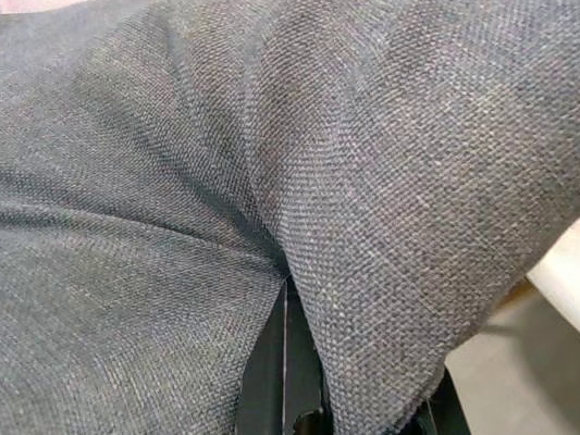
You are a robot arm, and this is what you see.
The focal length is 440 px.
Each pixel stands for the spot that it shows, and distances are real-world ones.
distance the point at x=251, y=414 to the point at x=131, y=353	1.3 inches.
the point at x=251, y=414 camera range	2.6 inches.
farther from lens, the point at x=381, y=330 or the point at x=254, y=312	The point at x=254, y=312.
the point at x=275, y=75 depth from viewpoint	3.5 inches.
